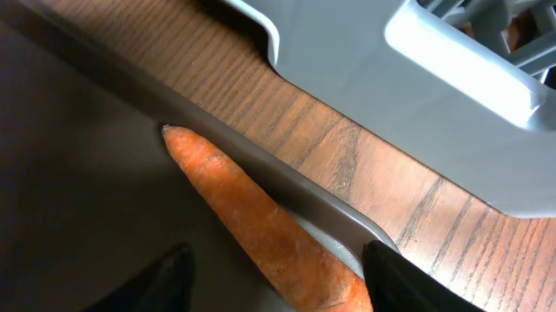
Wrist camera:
In the plane at right angles to the fingers, the tool must move to align with the carrot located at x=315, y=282 by one centimetre right and two centimetres down.
